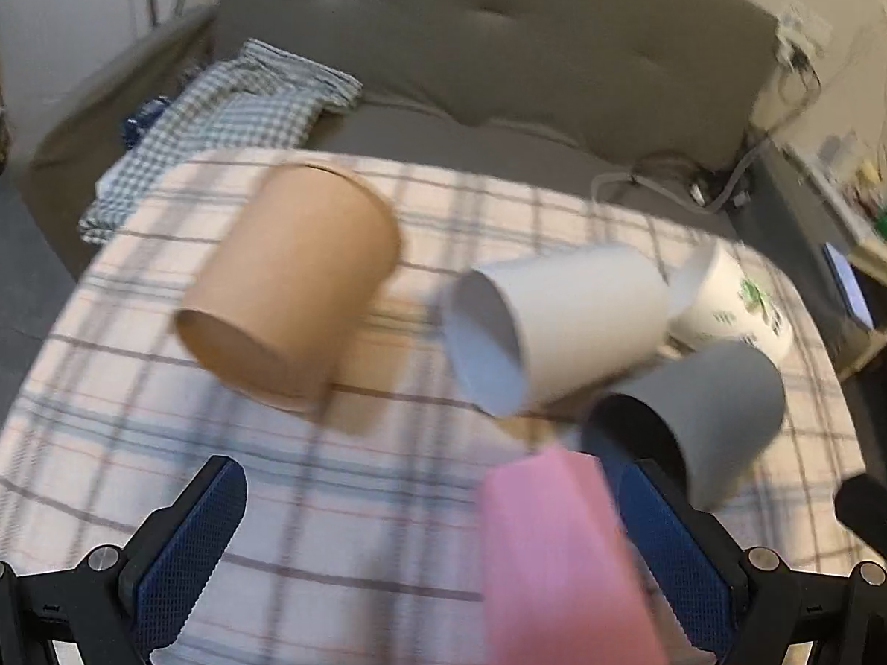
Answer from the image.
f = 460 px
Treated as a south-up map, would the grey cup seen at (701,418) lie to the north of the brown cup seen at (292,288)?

Yes.

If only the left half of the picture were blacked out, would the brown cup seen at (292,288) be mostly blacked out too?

Yes.

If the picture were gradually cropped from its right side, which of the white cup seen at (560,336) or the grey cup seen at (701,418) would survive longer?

The white cup.

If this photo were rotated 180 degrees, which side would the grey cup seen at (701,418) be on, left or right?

Left.

